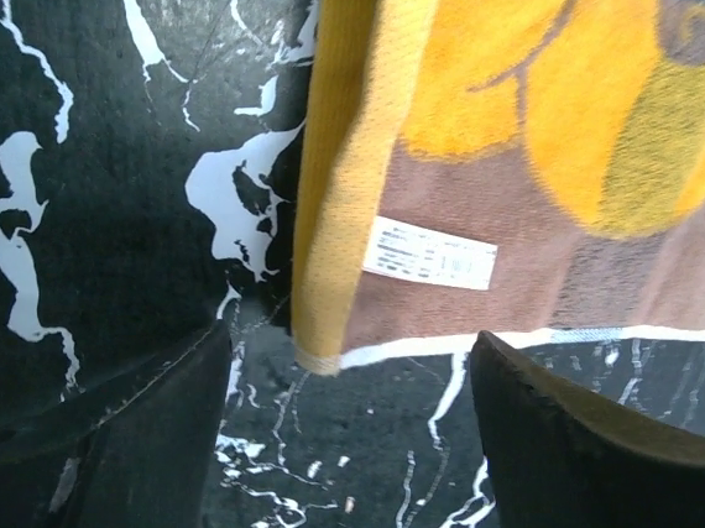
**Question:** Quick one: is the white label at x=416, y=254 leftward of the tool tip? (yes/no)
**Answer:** no

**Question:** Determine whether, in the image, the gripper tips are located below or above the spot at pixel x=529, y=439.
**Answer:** The gripper tips appear above the spot at pixel x=529, y=439 in the image.

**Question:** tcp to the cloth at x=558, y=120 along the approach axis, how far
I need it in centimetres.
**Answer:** 6.6 centimetres more.

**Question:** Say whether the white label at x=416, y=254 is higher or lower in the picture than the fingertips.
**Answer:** In the picture, the white label at x=416, y=254 appears higher than the fingertips.

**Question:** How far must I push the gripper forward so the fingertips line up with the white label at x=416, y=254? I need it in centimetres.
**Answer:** Something like 2.6 centimetres.

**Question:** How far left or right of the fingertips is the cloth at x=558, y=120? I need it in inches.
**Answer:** Roughly 2.7 inches to the right for the cloth at x=558, y=120.

